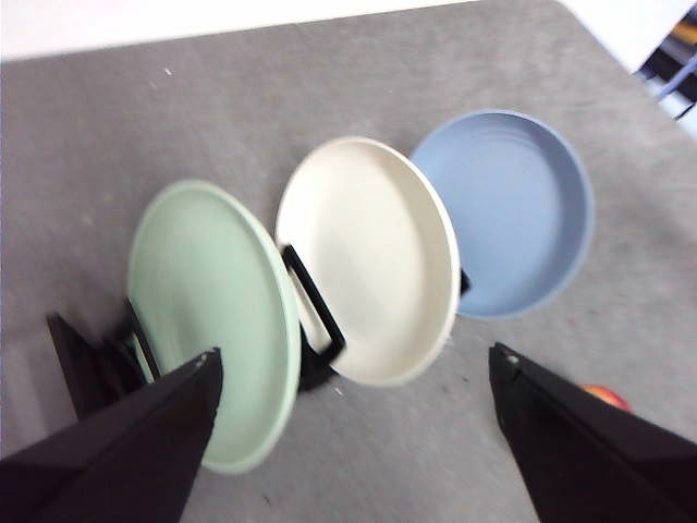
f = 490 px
**how far away is pixel (x=184, y=284) from the camera in this shot
Reply in plain English.**
Relative to the camera, pixel (x=184, y=284) sits at a depth of 39.3cm.

**how far away is pixel (x=188, y=283) from the camera in this shot
Reply in plain English.**
Relative to the camera, pixel (x=188, y=283) sits at a depth of 39.1cm.

**how far away is pixel (x=176, y=305) from the camera in this shot
Reply in plain English.**
Relative to the camera, pixel (x=176, y=305) sits at a depth of 40.0cm.

